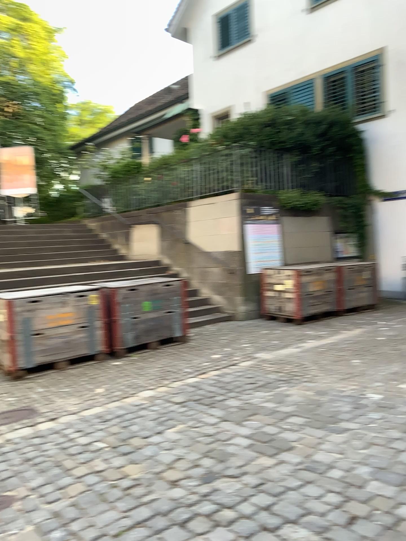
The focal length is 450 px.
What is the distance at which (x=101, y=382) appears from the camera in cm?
494

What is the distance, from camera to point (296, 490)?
243 cm

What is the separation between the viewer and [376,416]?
11.1ft

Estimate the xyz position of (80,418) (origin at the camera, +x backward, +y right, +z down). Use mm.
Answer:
(-3871, -1048, 1325)

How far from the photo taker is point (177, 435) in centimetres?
335

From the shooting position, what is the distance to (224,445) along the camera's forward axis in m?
3.09

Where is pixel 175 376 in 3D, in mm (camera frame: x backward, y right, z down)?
(-4961, -294, 1231)

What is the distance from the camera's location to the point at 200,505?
238 centimetres

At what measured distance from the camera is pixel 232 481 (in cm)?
259

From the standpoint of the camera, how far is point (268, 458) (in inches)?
112

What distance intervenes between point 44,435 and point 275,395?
1970 millimetres

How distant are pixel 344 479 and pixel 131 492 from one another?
1212mm

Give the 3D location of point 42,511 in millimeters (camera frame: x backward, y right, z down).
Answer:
(-2475, -879, 1359)

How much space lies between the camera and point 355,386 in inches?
162
